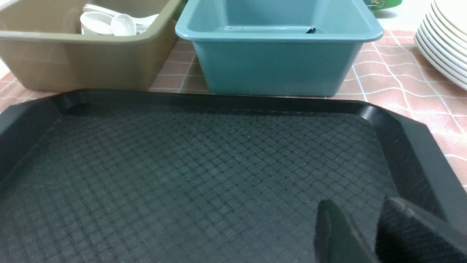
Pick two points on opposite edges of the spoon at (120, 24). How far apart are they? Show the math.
True size ≈ 4.4 cm
Edge pixels: (110, 24), (135, 24)
Size in pixels = 135 - 110 = 25 px
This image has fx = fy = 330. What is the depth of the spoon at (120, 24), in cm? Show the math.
Depth = focal length × true size / size in pixels = 330 × 4.4 / 25 = 58.1 cm
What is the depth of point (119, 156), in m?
0.347
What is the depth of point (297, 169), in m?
0.330
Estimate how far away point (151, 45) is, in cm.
41.2
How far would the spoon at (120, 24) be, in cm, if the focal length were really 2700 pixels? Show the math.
Depth = focal length × true size / size in pixels = 2700 × 4.4 / 25 = 475.2 cm
